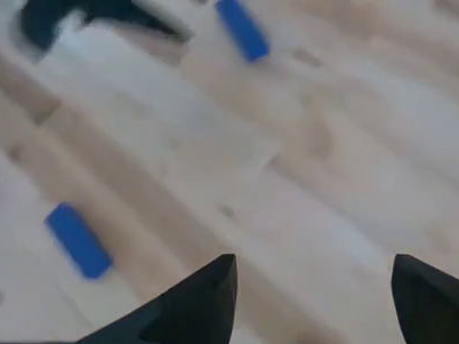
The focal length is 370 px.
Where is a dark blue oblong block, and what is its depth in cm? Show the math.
Pixel: (75, 236)
Edges: (66, 250), (92, 231)
Span in the image = √((92 − 66)² + (250 − 231)²) = 32 px
Physical span ≈ 2.7 cm
Depth = focal length × physical span ÷ span in the image = 370 × 2.7 ÷ 32 = 31.2 cm
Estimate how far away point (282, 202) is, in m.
0.30
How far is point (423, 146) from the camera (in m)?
0.29
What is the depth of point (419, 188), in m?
0.28
